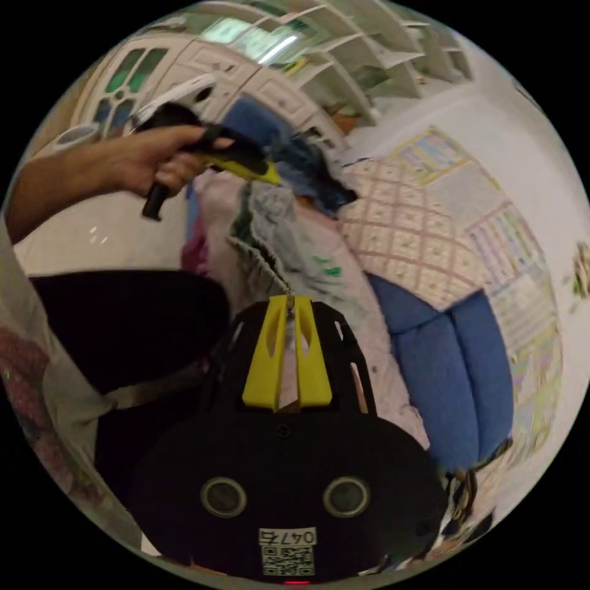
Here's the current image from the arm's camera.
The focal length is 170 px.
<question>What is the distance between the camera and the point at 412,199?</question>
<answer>1.040 metres</answer>
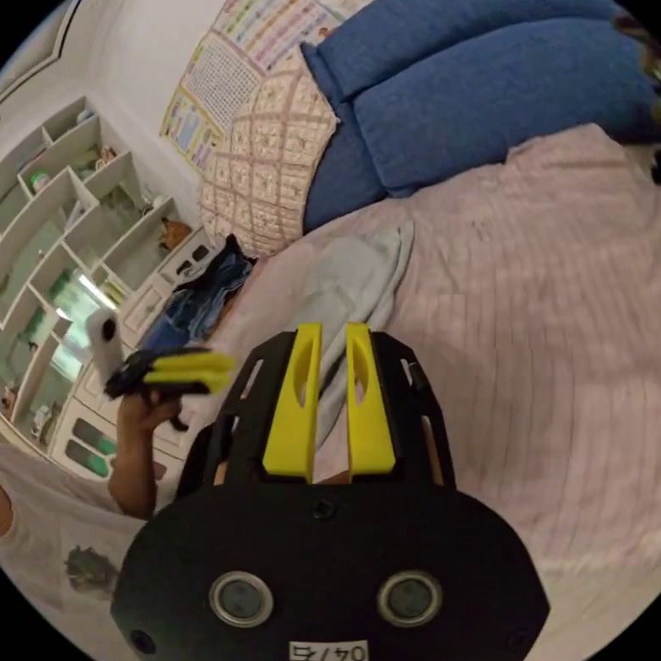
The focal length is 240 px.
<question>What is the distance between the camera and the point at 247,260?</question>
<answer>1.549 metres</answer>
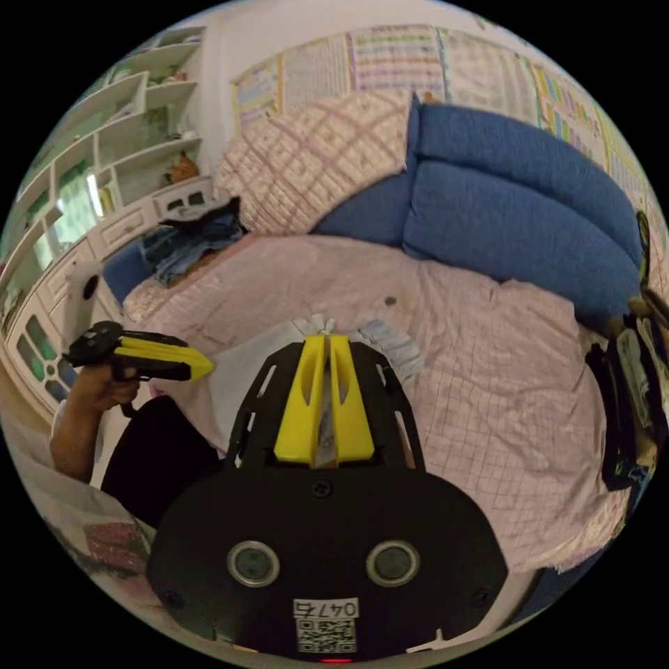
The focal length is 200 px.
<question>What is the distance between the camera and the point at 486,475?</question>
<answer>0.263 metres</answer>
